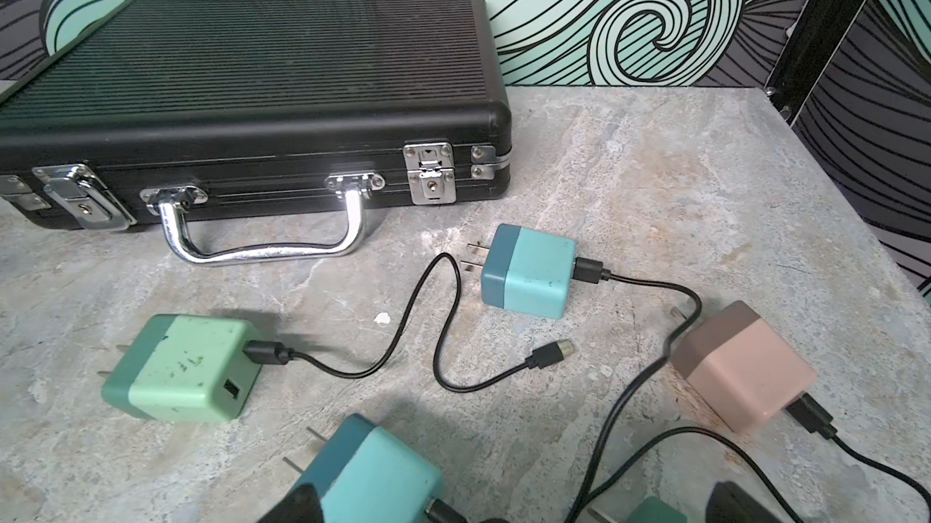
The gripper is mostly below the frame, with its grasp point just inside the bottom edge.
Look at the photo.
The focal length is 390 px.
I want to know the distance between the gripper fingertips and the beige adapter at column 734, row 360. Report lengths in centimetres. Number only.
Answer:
13.2
